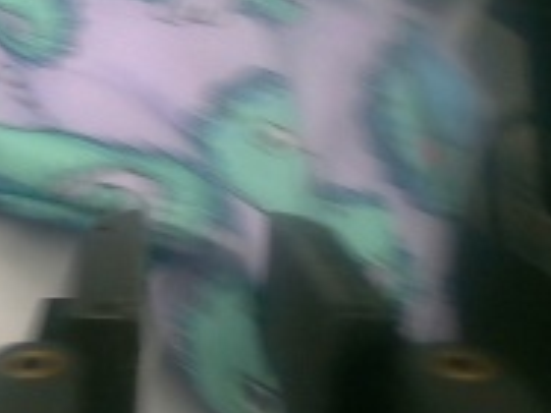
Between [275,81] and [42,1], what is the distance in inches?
2.86

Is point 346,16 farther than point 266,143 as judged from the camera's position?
Yes

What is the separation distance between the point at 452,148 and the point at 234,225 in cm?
8.4

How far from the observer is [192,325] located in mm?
132

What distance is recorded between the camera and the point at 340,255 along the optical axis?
10.0cm

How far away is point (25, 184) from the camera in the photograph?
0.452 feet

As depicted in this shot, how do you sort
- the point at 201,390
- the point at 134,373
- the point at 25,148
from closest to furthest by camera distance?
1. the point at 134,373
2. the point at 201,390
3. the point at 25,148

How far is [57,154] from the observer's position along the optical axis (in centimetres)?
14.9

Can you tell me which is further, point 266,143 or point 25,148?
point 266,143

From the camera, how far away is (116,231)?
4.08 inches

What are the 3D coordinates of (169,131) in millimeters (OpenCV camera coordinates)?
(-29, -20, 171)

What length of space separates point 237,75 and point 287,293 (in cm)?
10.8

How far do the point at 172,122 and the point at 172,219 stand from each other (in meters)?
0.040

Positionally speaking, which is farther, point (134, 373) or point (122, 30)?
point (122, 30)

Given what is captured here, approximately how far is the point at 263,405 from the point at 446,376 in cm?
5.4

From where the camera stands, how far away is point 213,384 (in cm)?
12.3

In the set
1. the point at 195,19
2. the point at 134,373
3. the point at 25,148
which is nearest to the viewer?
the point at 134,373

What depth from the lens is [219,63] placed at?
19.3 centimetres

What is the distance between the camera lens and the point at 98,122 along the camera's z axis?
165 mm

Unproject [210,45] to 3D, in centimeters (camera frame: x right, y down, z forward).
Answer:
(-2.0, -4.8, 19.7)

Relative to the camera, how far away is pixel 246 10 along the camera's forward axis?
8.36 inches

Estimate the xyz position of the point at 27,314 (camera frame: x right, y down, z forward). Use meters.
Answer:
(-0.055, 0.024, 0.134)

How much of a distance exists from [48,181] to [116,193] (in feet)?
0.052
